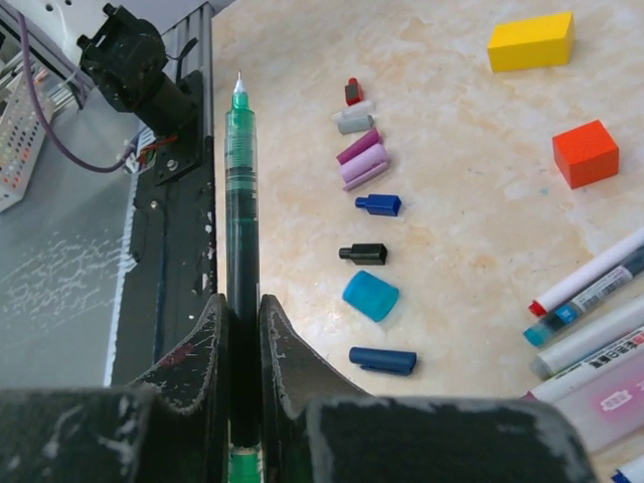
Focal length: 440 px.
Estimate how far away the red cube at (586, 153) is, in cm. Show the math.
Physical size ≈ 3.3 cm
Edges: (576, 128), (597, 180)
Size in pixels = sqrt((597 - 576)^2 + (180 - 128)^2) = 56 px
Distance from the camera = focal length * physical size / size in pixels = 440 * 3.3 / 56 = 25.9 cm
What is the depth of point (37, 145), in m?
0.82
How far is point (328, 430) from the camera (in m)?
0.03
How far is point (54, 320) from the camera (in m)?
0.51
